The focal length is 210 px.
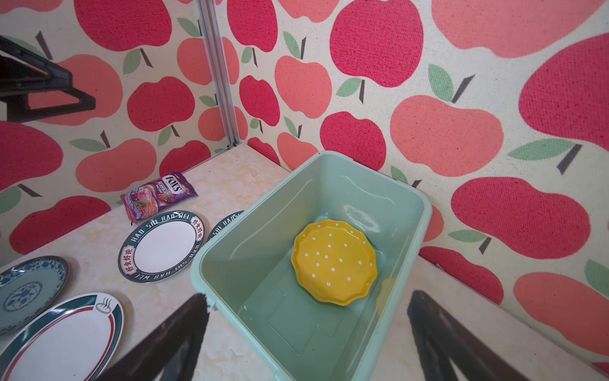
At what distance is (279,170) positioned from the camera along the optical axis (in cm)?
73.7

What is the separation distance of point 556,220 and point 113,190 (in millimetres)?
1027

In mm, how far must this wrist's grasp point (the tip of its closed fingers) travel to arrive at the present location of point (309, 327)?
381

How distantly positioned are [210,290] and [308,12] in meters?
0.517

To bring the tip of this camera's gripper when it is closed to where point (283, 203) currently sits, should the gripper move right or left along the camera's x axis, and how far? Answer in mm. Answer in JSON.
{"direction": "left", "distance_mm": 48}

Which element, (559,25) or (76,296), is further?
(76,296)

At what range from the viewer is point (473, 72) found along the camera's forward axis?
0.338 meters

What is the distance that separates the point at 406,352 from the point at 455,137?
38.1cm

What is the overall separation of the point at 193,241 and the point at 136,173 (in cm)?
32.6

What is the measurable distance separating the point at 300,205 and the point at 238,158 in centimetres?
39.5

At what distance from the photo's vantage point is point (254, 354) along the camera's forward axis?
38.0cm

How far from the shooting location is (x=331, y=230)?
556mm

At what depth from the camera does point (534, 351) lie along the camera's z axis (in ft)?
1.312

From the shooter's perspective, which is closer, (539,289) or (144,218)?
(539,289)

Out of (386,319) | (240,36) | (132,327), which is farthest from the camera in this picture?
(240,36)

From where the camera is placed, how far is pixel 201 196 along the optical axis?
640mm

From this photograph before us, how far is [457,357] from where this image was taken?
0.062 m

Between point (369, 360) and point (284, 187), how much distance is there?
0.277m

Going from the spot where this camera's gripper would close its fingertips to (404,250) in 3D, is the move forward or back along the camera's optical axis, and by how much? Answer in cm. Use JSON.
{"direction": "forward", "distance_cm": 24.7}

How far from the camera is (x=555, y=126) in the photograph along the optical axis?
30.7cm

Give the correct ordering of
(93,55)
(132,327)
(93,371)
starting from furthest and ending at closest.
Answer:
(93,55), (132,327), (93,371)

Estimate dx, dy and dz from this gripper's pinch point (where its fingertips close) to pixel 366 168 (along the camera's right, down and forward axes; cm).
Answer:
(12.6, -7.7, 36.0)

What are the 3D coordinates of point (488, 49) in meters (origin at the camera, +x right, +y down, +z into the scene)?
(0.267, -0.184, 0.316)

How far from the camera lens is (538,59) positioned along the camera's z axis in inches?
11.39

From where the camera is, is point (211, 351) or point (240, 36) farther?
point (240, 36)

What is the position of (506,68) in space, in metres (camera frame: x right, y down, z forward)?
(0.291, -0.155, 0.313)

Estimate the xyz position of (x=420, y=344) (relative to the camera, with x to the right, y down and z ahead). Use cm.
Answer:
(4.4, 6.0, 8.4)
